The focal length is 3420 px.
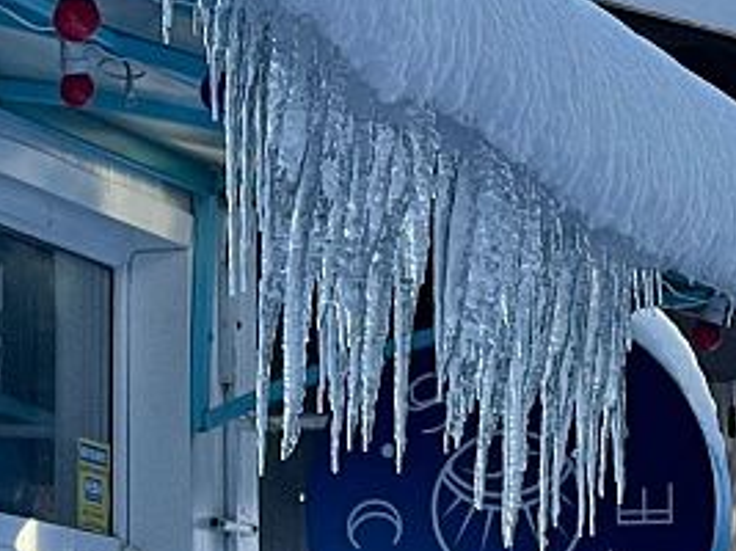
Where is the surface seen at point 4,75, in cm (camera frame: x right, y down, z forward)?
(-63, -34, 593)

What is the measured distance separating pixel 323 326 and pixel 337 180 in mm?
452

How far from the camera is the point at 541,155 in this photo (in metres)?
3.69

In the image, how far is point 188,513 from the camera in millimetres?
6865

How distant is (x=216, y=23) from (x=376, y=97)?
0.61 ft

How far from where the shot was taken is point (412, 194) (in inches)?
149

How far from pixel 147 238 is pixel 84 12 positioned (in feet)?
9.30

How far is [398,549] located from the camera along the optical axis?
6.54 metres

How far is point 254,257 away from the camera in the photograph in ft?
22.6

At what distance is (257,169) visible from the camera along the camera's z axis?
136 inches

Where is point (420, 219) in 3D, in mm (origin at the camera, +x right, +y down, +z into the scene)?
(58, -63, 3820)

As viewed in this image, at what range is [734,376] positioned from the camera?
10067 millimetres

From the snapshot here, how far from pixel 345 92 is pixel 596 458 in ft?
5.67

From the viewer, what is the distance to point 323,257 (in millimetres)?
3784

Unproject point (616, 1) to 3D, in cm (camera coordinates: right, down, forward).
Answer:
(55, -60, 750)

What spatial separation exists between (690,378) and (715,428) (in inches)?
5.5

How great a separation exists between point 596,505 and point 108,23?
1.90 meters

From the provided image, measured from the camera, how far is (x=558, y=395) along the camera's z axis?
4522mm
